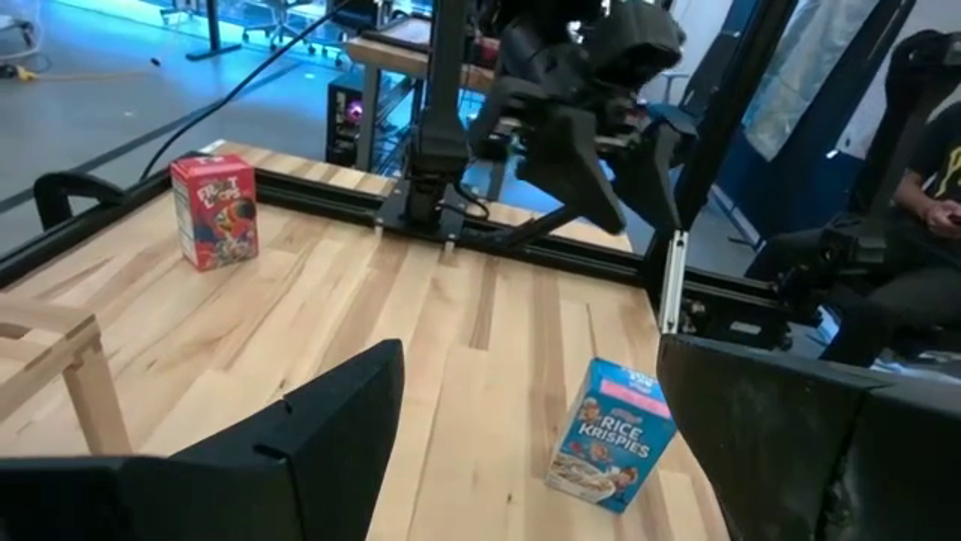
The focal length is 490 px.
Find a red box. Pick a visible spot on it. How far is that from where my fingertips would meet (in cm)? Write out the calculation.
Where the fingertips would meet: pixel (530, 360), depth ≈ 11.0 cm
Red box: pixel (215, 194), depth ≈ 54.1 cm
Forward = object depth - fingertip depth = 54.1 - 11.0 = 43.1 cm
Right of the fingertips ≈ -31.3 cm
Down from the fingertips ≈ -11.0 cm
Straight-line distance = √(forward² + right² + down²) = √(43.1² + (-31.3)² + (-11.0)²) = 54.4 cm
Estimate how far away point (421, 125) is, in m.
0.661
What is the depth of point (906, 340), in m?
1.741
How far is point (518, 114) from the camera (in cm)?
31.8
